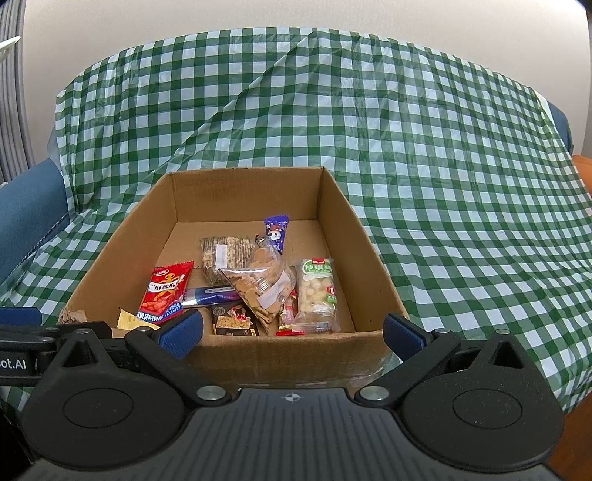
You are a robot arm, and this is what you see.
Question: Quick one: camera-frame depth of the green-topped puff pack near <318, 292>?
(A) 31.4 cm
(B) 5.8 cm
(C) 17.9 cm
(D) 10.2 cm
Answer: A

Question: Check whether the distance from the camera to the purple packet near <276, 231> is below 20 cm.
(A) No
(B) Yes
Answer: A

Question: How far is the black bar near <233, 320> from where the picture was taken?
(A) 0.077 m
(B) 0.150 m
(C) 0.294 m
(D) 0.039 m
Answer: C

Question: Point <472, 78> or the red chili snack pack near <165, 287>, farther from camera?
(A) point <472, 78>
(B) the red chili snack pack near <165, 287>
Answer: A

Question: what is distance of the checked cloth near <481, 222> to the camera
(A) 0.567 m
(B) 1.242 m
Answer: A

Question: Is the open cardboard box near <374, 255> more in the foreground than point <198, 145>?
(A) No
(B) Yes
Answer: B

